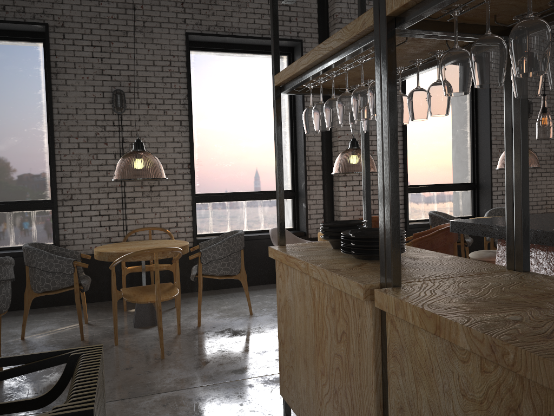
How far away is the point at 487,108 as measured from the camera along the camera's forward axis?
25.2ft

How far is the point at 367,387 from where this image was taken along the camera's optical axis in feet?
5.92

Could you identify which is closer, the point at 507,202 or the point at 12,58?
the point at 507,202

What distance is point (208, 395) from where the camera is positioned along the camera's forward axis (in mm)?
3221

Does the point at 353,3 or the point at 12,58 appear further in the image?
the point at 353,3

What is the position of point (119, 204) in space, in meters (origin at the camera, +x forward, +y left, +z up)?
(5.98, 1.96, -0.08)

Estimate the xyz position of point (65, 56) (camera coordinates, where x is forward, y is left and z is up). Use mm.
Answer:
(5747, 2537, 1701)

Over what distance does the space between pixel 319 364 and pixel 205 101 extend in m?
4.97

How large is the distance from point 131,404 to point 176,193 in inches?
134

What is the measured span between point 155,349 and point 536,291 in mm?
3371

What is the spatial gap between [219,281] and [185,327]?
1.63 m

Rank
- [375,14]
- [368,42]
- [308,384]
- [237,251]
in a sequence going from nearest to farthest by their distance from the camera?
[375,14] → [368,42] → [308,384] → [237,251]

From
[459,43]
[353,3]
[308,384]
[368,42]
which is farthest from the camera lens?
[353,3]

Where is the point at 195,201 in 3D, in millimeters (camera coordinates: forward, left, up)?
(6531, 1109, -41)

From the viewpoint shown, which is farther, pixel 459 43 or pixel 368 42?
pixel 459 43

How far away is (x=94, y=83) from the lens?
586 cm

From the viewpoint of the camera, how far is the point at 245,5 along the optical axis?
21.1ft

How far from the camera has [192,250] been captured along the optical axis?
5.29 meters

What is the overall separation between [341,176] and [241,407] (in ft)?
13.2

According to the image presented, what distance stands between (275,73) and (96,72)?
386cm

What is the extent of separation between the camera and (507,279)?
1.74m

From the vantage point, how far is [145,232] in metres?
6.09

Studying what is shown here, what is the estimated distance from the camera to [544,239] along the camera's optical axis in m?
2.81
